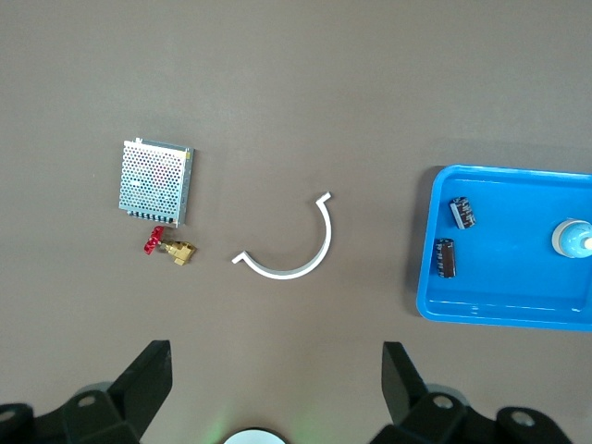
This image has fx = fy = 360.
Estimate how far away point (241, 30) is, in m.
0.56
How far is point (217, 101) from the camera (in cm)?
57.6
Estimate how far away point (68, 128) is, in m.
0.59
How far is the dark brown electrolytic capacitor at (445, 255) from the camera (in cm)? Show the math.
Real span ≈ 6.8 cm
Opposite edges: (444, 238), (447, 278)
Span in pixels = √((447 - 444)² + (278 - 238)²) = 40 px
Distance from the camera = focal length × real span / span in pixels = 360 × 6.8 / 40 = 61.2 cm
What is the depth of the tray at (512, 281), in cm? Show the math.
Real span ≈ 26.2 cm
Opposite edges: (503, 324), (514, 169)
Span in pixels = √((514 - 503)² + (324 - 169)²) = 155 px
Distance from the camera = focal length × real span / span in pixels = 360 × 26.2 / 155 = 60.9 cm
